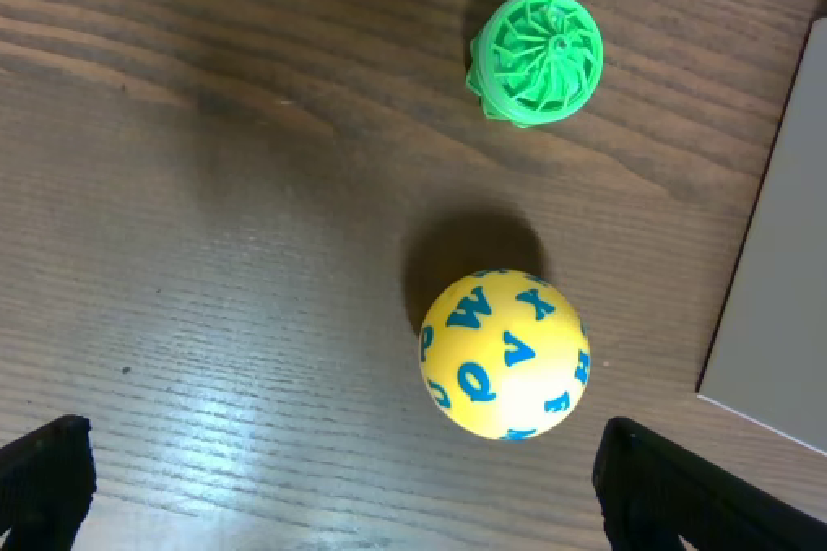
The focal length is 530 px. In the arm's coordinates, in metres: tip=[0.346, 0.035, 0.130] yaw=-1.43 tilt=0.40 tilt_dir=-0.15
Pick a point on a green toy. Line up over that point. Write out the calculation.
Green toy: at (536, 47)
Going straight down, the gripper lands at: (297, 313)
Error right in the picture ≈ 0.091 m
Error up in the picture ≈ 0.109 m
Picture right, in the arm's axes = (cos(yaw), sin(yaw)) = (cos(-1.43), sin(-1.43)) = (0.140, -0.990)
Picture up, in the arm's axes = (-sin(yaw), cos(yaw)) = (0.990, 0.140)
Move = error right × picture right + error up × picture up = 0.091 × (0.140, -0.990) + 0.109 × (0.990, 0.140) = (0.121, -0.075) m
Goal = tip + move = (0.346, 0.035) + (0.121, -0.075) = (0.467, -0.040) m
Distance to move = √(0.121² + (-0.075)²) = 0.142 m
Lined up before moving (within 0.02 m)? 0.142 ≥ 0.02, so no
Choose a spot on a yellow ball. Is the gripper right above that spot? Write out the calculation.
Yellow ball: at (504, 345)
Going straight down, the gripper lands at: (297, 313)
Error right in the picture ≈ 0.068 m
Error up in the picture ≈ -0.002 m
Picture right, in the arm's axes = (cos(yaw), sin(yaw)) = (cos(-1.43), sin(-1.43)) = (0.140, -0.990)
Picture up, in the arm's axes = (-sin(yaw), cos(yaw)) = (0.990, 0.140)
Move = error right × picture right + error up × picture up = 0.068 × (0.140, -0.990) + (-0.002) × (0.990, 0.140) = (0.008, -0.068) m
Goal = tip + move = (0.346, 0.035) + (0.008, -0.068) = (0.354, -0.033) m
Distance to move = √(0.008² + (-0.068)²) = 0.068 m
Lined up (within 0.02 m)? 0.068 ≥ 0.02, so no
